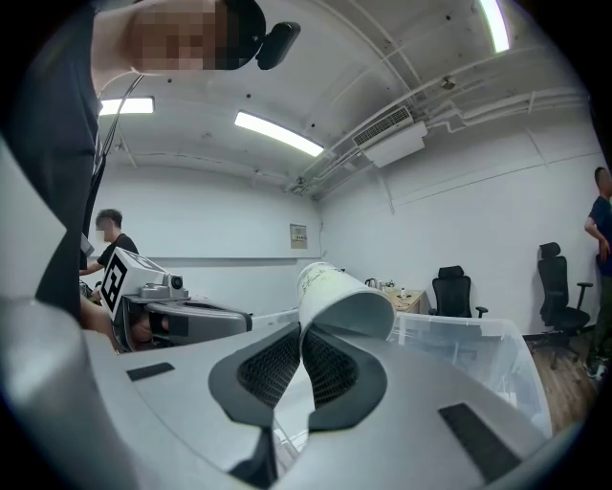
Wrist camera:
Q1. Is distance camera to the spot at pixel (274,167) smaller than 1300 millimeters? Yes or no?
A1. no

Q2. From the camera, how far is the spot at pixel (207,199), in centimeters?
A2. Its depth is about 211 centimeters.

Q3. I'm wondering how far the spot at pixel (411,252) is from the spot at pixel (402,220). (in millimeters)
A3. That's roughly 532 millimeters.

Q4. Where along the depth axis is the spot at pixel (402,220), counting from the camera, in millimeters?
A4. About 2071 millimeters from the camera.

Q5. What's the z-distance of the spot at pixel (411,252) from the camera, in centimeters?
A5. Estimated at 194 centimeters.

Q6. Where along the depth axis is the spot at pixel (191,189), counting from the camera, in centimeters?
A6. The depth is 197 centimeters.

